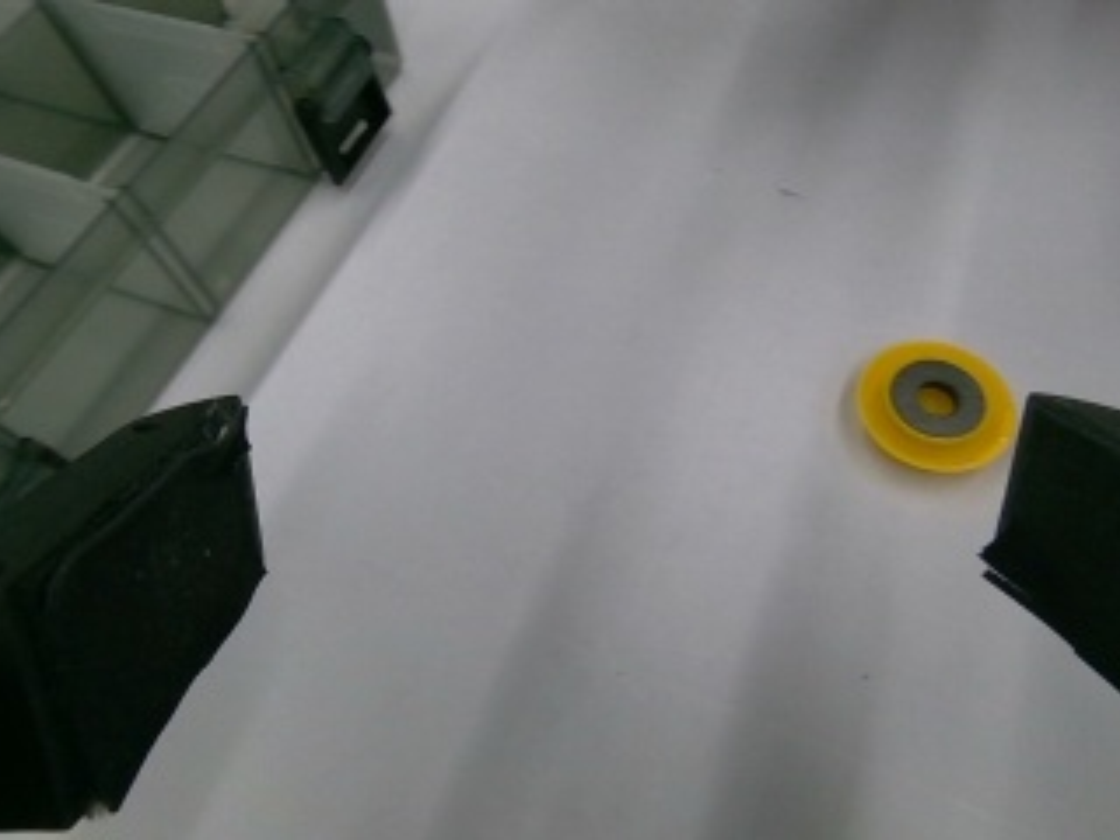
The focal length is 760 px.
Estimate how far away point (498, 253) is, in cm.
18.3
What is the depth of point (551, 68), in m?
0.214
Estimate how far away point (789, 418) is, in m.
0.156
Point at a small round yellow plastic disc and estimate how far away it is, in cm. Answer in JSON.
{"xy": [936, 411], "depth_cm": 14.8}
